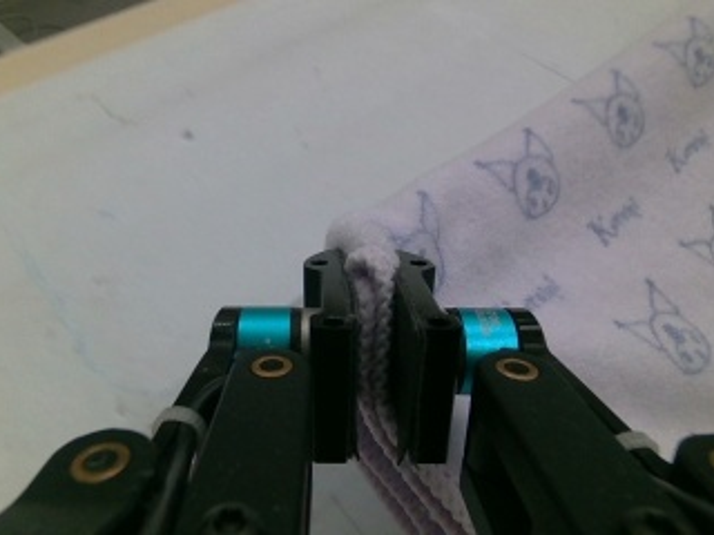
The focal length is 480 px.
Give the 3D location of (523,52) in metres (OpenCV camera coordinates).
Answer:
(0.103, -0.135, 0.310)

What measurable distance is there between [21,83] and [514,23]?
12.05 inches

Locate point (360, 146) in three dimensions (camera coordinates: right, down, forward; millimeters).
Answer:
(1, -60, 238)

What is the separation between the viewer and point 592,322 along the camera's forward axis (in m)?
0.177

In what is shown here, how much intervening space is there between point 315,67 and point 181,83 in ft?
0.247

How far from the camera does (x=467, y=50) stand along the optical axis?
1.006 feet

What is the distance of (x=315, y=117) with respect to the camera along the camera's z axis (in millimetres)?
248

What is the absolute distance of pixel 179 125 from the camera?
236mm

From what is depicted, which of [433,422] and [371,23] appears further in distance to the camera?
[371,23]

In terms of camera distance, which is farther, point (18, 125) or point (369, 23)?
point (369, 23)

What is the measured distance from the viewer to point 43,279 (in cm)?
17.9

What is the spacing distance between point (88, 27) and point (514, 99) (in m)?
0.271

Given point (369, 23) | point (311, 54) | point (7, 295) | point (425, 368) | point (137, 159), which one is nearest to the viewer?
point (425, 368)

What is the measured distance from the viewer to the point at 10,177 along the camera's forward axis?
208mm

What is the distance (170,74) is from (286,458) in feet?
0.857

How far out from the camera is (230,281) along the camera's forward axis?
186 mm

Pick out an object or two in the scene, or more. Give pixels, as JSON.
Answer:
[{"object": "towel", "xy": [625, 224]}]

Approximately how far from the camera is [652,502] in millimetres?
51
